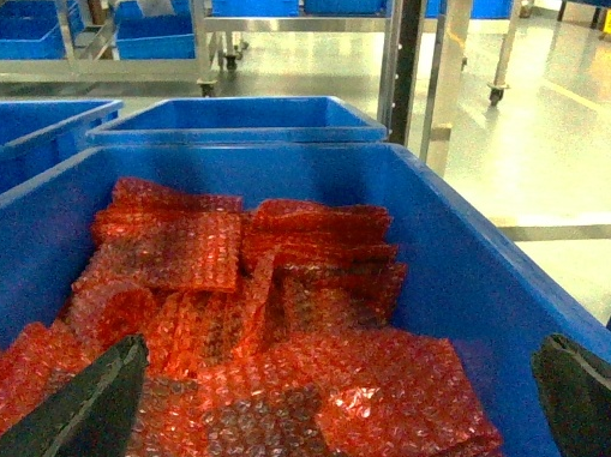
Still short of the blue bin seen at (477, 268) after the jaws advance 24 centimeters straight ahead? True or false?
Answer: False.
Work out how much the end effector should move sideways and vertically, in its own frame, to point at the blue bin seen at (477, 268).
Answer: 9.8 centimeters to the right, 8.9 centimeters down.
